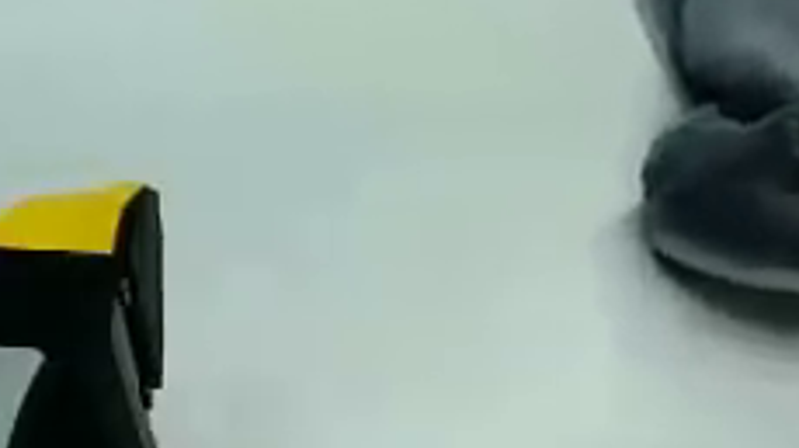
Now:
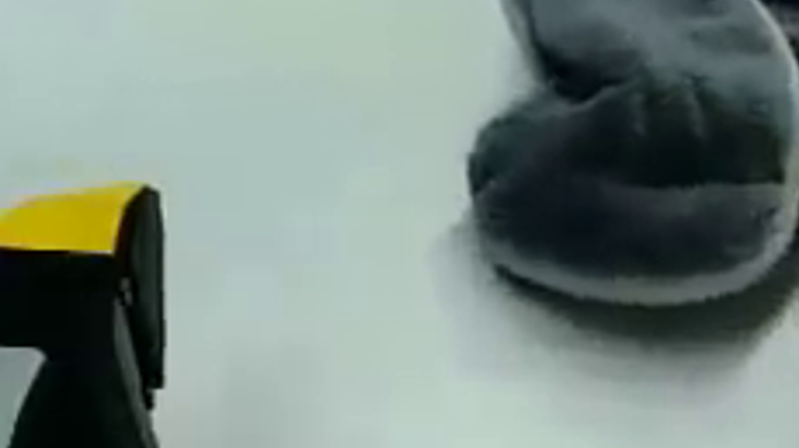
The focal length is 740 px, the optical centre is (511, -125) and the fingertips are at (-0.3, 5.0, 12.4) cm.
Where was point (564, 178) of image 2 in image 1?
[726, 183]
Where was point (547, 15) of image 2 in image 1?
[699, 42]
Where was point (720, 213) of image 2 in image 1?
out of view
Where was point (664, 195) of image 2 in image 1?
out of view
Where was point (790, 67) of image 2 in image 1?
out of view
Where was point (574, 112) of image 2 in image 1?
[745, 130]
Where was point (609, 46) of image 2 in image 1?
[768, 74]
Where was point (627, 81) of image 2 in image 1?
[786, 106]
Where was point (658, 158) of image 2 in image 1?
out of view
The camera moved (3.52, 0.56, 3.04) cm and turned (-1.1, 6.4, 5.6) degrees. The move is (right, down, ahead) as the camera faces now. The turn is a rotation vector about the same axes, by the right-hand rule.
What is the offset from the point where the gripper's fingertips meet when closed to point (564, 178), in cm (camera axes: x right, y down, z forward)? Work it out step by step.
Match in image 1: (726, 183)
Lens distortion: too large to triangulate
Depth ≈ 16.4 cm
Right of the camera ≈ 1.3 cm
Down from the camera ≈ 7.2 cm
Offset = (right, down, depth) - fingertips = (1.3, 7.2, 16.4) - (-0.3, 5.0, 12.4) = (1.6, 2.2, 4.0) cm
Between the fingers? no
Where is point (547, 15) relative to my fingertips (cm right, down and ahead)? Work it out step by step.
Match in image 1: (699, 42)
Lens distortion: too large to triangulate
Depth ≈ 25.9 cm
Right of the camera = (x - centre x) * depth / focal length = (547 - 511) * 25.9 / 740 = 1.3 cm
Down from the camera = (y - centre y) * depth / focal length = (15 - (-125)) * 25.9 / 740 = 4.9 cm
Offset = (right, down, depth) - fingertips = (1.3, 4.9, 25.9) - (-0.3, 5.0, 12.4) = (1.6, -0.1, 13.5) cm
Between the fingers? no
